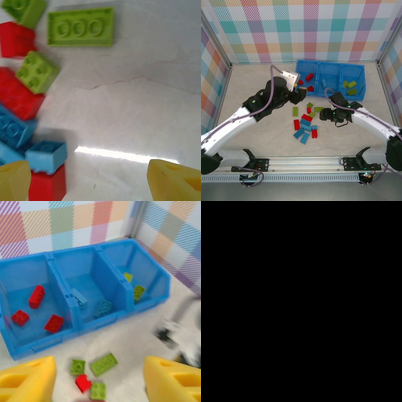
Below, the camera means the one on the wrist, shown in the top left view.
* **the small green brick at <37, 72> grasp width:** 1.4 inches
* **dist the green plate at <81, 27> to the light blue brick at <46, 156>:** 5.0 inches
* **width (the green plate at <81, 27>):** 1.2 inches
